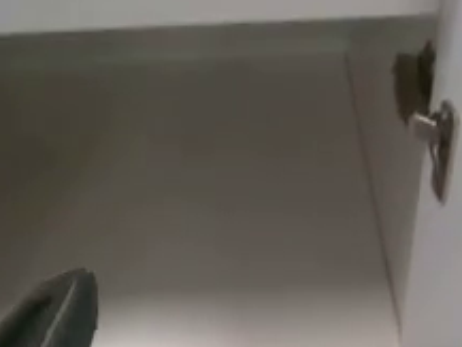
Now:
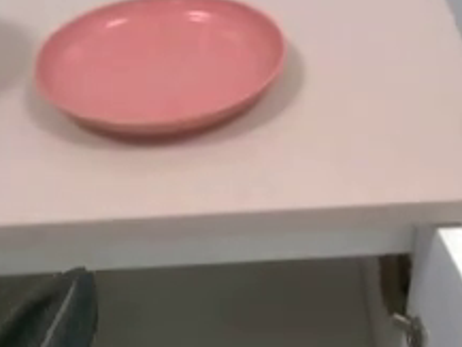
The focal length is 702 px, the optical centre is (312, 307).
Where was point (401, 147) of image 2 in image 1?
out of view
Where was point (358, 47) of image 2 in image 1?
out of view
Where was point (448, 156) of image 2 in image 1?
out of view
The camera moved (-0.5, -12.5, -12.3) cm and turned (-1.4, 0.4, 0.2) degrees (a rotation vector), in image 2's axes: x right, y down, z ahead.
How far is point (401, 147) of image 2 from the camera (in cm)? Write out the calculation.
Match in image 1: out of view, so can't triangulate
Estimated depth ≈ 44.4 cm
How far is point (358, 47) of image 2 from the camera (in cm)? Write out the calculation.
Match in image 1: out of view, so can't triangulate
Estimated depth ≈ 52.3 cm
